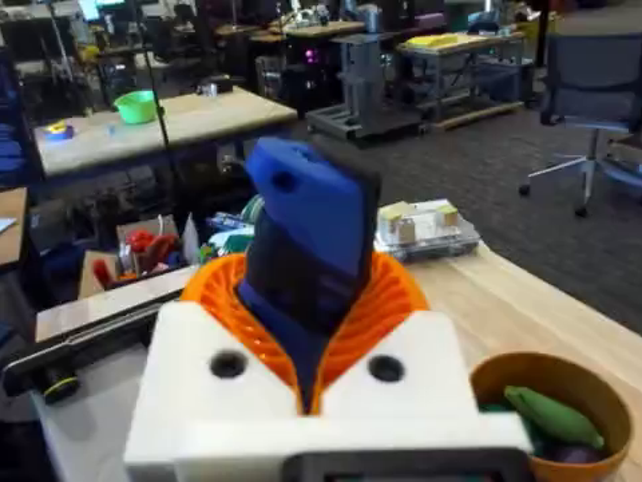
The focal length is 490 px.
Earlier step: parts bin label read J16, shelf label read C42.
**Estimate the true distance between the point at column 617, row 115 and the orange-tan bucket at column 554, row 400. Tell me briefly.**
It comes to 240.5 cm.

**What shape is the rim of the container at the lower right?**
Its rim is round.

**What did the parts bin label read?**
J16

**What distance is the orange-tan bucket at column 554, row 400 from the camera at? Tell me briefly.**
52.2 cm or so.

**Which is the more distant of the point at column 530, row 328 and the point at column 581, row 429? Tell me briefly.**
The point at column 530, row 328 is the farther one.

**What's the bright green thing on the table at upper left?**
It's a green plastic bowl.

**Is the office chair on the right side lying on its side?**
No, it's upright.

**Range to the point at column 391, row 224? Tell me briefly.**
The point at column 391, row 224 sits about 89.5 cm away.

